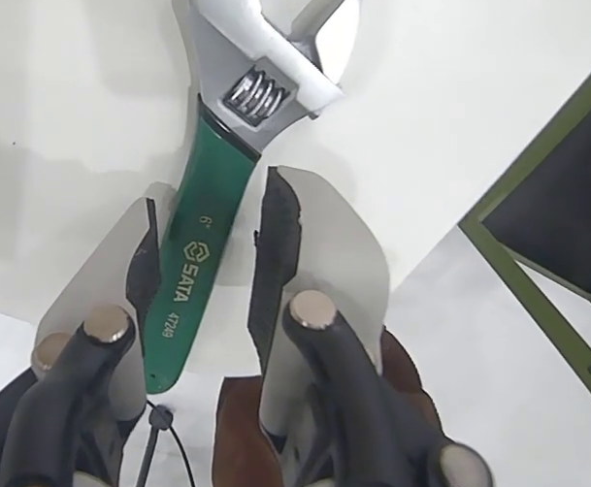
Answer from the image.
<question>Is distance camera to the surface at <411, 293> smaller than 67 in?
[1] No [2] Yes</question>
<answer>2</answer>
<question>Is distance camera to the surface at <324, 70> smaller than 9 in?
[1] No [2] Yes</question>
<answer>2</answer>
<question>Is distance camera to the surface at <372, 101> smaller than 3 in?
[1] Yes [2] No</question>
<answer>2</answer>
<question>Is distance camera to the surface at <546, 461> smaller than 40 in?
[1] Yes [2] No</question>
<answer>2</answer>
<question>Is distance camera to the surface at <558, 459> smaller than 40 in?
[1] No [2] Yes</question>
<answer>1</answer>
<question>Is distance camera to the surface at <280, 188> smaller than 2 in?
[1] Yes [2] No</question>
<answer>2</answer>
